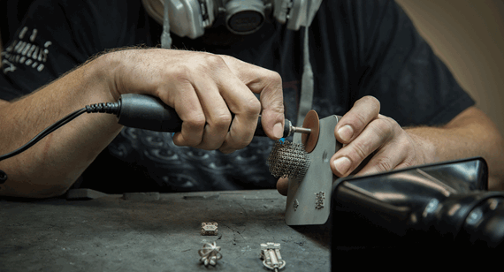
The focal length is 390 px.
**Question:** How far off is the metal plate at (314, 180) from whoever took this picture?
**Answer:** 0.347 m.

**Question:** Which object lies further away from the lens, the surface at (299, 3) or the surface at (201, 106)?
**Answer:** The surface at (299, 3).

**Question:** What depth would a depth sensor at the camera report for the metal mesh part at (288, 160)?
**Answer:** 0.352 m.

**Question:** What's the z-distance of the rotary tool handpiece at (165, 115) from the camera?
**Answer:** 0.332 m.

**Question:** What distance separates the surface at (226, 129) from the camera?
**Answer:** 0.343 m.

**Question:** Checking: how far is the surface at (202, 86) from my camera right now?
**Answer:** 0.330 m.

